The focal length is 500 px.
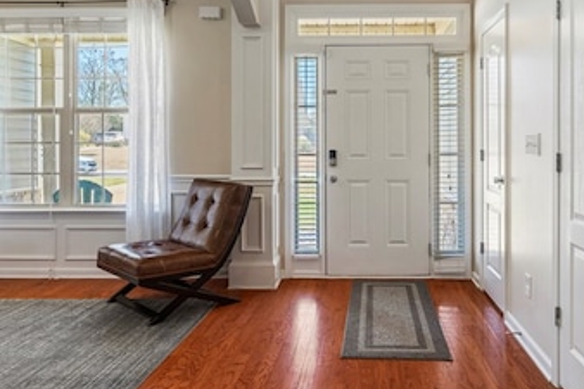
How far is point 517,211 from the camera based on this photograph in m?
2.83

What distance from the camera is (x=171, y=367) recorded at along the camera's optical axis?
277cm

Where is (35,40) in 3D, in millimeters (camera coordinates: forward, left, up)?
(4429, 2141, 1327)

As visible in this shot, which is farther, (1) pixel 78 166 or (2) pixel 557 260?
(1) pixel 78 166

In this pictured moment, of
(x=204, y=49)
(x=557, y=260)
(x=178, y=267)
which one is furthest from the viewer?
(x=204, y=49)

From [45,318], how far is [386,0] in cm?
336

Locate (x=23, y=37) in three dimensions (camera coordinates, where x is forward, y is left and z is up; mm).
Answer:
(4436, 2241, 1355)

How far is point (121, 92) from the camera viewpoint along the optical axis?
4355 millimetres

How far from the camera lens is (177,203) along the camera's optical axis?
436cm

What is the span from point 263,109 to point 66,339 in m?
1.98

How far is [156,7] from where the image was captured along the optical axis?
4.12m

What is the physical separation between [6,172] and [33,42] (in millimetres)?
1122

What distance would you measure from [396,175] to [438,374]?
1.85 metres

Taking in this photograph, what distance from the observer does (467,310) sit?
3350mm

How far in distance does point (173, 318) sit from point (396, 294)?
1.55 m

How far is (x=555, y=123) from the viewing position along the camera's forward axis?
2.16 metres

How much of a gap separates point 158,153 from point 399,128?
1972 millimetres

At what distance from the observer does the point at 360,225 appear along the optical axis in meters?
4.11

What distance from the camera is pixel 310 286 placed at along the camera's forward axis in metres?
4.04

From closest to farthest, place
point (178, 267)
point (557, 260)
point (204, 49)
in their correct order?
point (557, 260), point (178, 267), point (204, 49)

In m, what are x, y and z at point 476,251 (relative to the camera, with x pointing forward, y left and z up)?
(3.92, -1.50, -0.45)

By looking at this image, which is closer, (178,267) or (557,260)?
(557,260)

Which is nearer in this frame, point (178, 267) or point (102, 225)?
point (178, 267)
